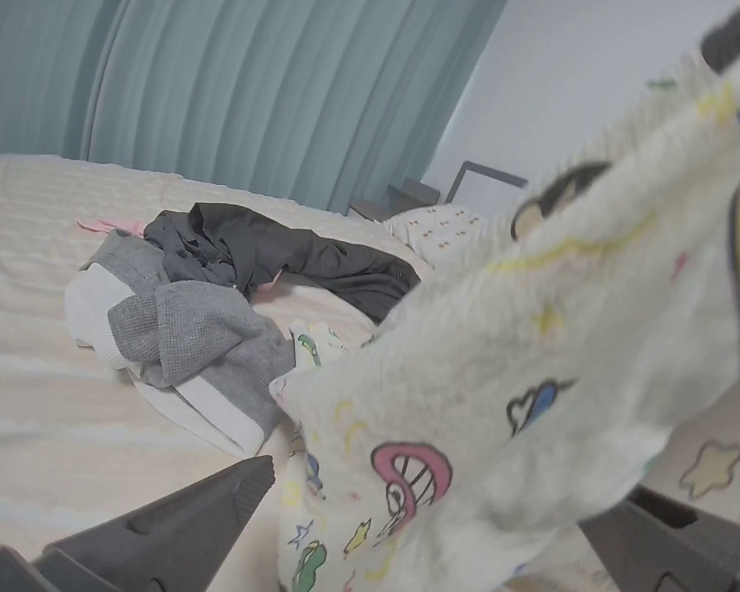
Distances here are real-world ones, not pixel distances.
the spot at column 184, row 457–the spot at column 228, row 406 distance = 5.8 cm
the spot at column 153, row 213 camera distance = 59.7 cm
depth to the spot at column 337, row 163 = 145.0 cm
